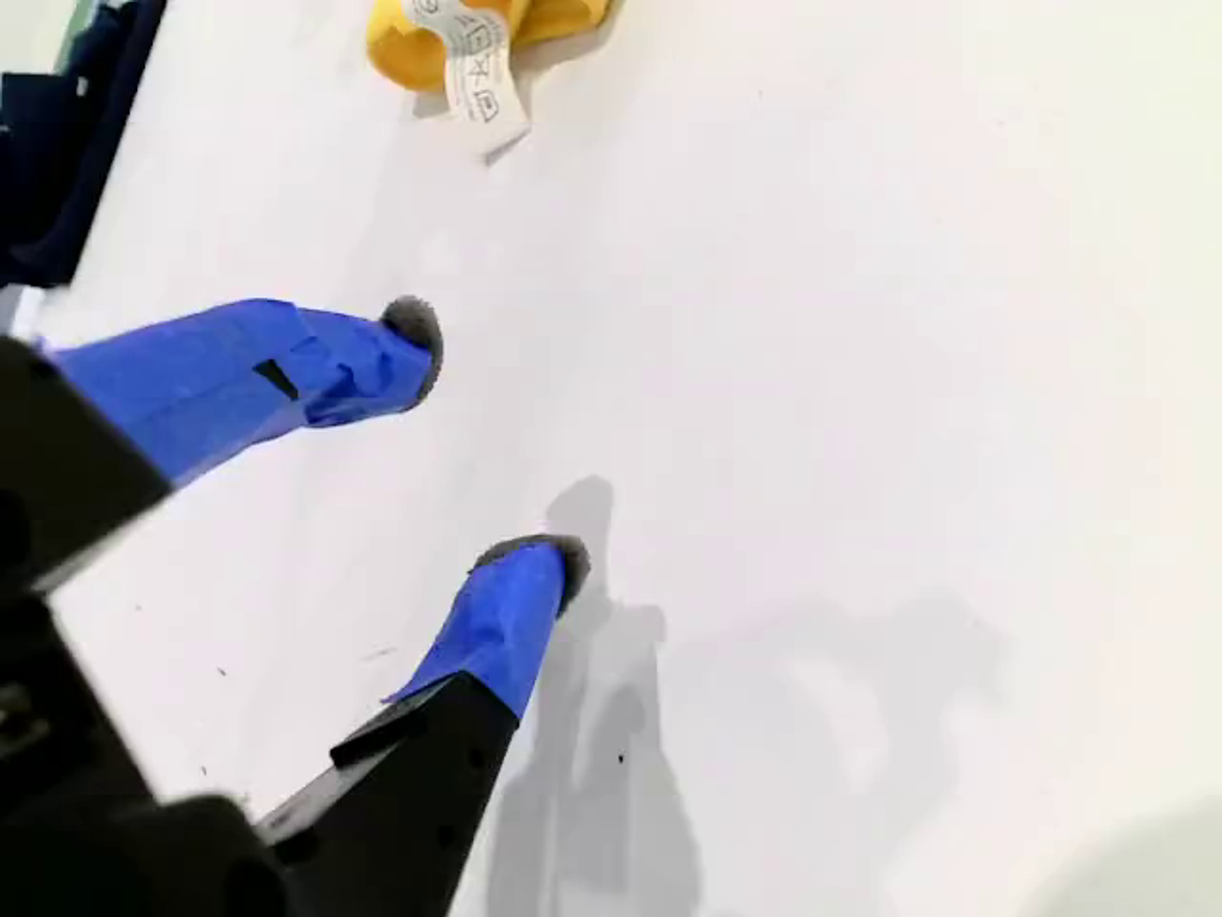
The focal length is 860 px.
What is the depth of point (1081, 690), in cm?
11.9
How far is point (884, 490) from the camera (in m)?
0.14
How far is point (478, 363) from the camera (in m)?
0.22
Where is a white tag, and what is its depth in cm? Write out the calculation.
Location: (482, 90)
Endpoints: (445, 78), (509, 48)
Apparent size = sqrt((509 - 445)^2 + (78 - 48)^2) = 71 px
Real size ≈ 1.9 cm
Distance from the camera = focal length * real size / apparent size = 860 * 1.9 / 71 = 23.0 cm
